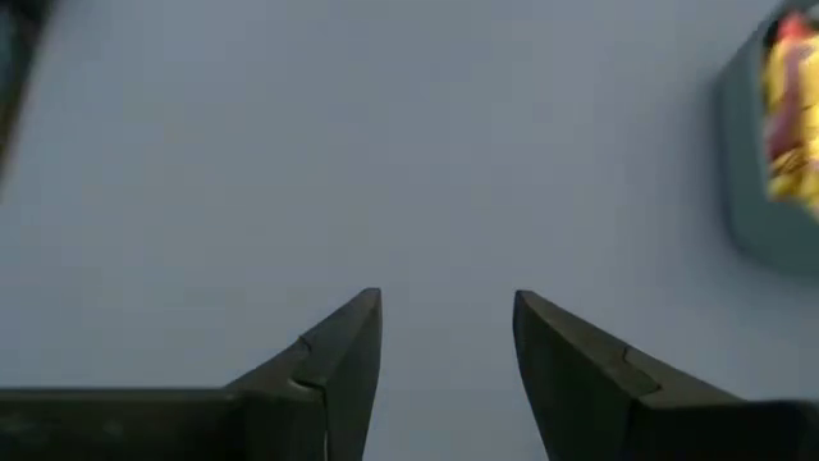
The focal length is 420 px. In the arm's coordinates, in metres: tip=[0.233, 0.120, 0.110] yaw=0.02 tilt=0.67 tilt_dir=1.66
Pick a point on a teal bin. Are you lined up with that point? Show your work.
Teal bin: at (774, 229)
Spot straight below the gripper: (445, 333)
Offset right in the picture ≈ 0.165 m
Offset up in the picture ≈ 0.047 m
Picture right, in the arm's axes = (cos(yaw), sin(yaw)) = (cos(0.02), sin(0.02)) = (1.000, 0.020)
Picture up, in the arm's axes = (-sin(yaw), cos(yaw)) = (-0.020, 1.000)
Move = offset right × picture right + offset up × picture up = 0.165 × (1.000, 0.020) + 0.047 × (-0.020, 1.000) = (0.164, 0.050) m
New position = tip + move = (0.233, 0.120) + (0.164, 0.050) = (0.397, 0.170) m
Distance to move = √(0.164² + 0.050²) = 0.171 m
Lined up (within 0.02 m)? 0.171 ≥ 0.02, so no
